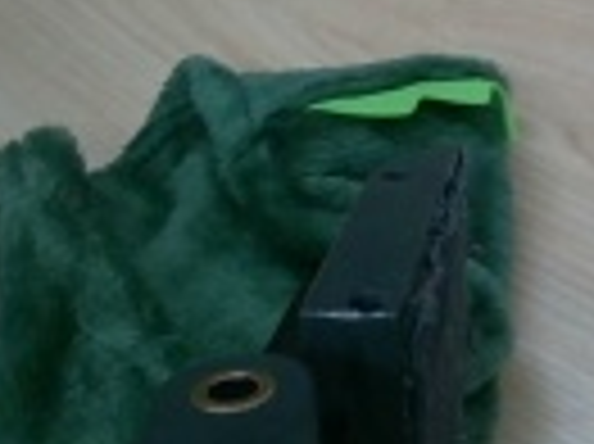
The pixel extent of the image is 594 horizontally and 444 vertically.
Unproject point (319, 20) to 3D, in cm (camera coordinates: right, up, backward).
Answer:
(0.7, 5.5, -27.3)

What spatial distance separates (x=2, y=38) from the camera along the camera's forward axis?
12.10 inches

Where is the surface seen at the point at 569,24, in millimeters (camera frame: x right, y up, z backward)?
(69, 51, -245)

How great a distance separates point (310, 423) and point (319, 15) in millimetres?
218

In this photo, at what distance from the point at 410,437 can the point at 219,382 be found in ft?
0.048

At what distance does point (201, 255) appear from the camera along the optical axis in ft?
0.756

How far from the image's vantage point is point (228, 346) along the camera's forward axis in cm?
21.5

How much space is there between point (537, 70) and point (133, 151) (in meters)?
0.101

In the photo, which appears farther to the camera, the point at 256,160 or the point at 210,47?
the point at 210,47

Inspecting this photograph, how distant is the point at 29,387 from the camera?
0.695 feet

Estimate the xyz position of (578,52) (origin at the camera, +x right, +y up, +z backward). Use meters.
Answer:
(0.070, 0.043, -0.239)

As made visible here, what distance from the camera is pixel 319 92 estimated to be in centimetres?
22.0

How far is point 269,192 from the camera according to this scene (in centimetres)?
21.7

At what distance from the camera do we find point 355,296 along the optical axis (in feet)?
0.251

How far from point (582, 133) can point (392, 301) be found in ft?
0.539

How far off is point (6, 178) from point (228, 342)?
66 millimetres

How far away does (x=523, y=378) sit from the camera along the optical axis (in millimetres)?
199

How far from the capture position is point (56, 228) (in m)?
0.232
